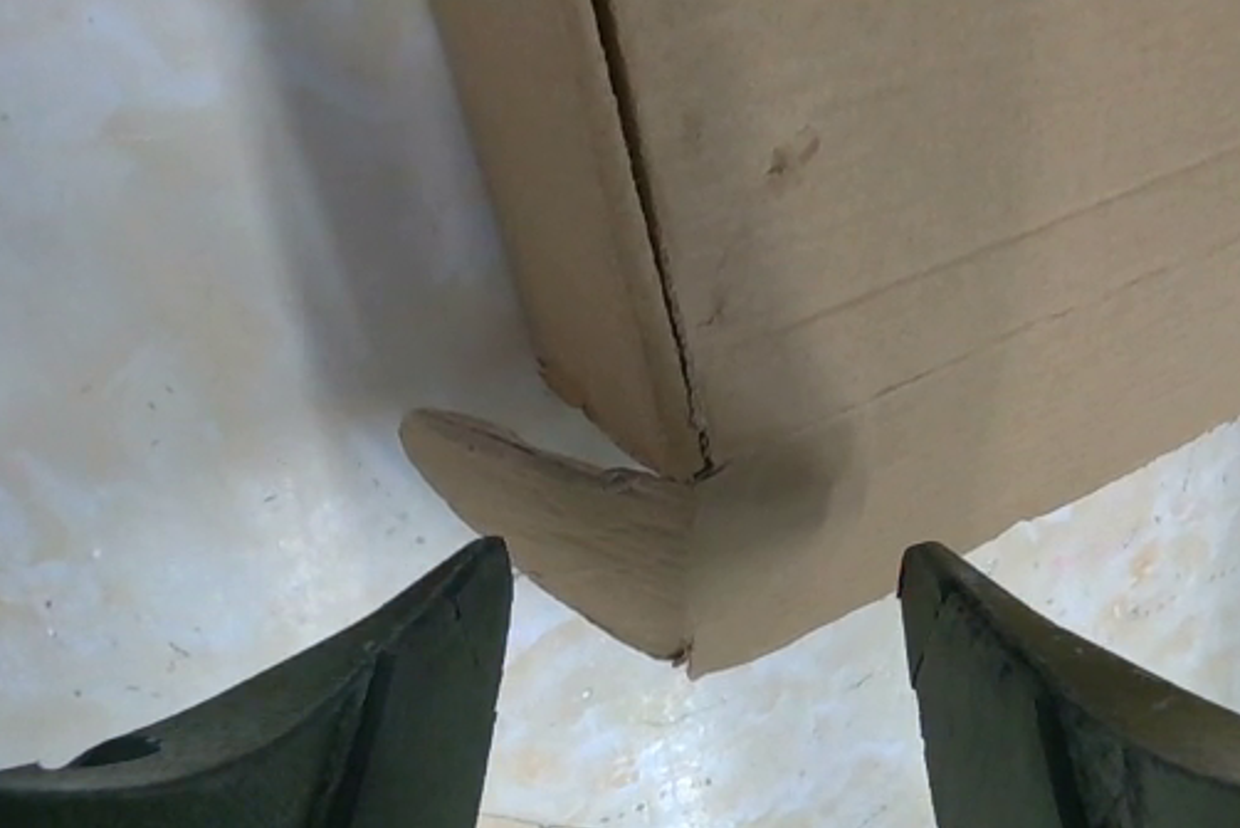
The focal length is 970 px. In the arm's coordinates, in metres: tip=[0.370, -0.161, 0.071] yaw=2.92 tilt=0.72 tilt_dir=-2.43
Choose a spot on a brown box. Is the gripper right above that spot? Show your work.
Brown box: pixel (932, 181)
Where the gripper would land: (717, 568)
Offset right in the image ≈ 0.030 m
Offset up in the image ≈ 0.057 m
Image right, in the arm's axes = (cos(yaw), sin(yaw)) = (cos(2.92), sin(2.92)) = (-0.976, 0.220)
Image up, in the arm's axes = (-sin(yaw), cos(yaw)) = (-0.220, -0.976)
Move = offset right × image right + offset up × image up = 0.030 × (-0.976, 0.220) + 0.057 × (-0.220, -0.976) = (-0.042, -0.049) m
New position = tip + move = (0.370, -0.161) + (-0.042, -0.049) = (0.328, -0.210) m
Length of the move = √((-0.042)² + (-0.049)²) = 0.065 m
Lined up (within 0.02 m)? 0.065 ≥ 0.02, so no
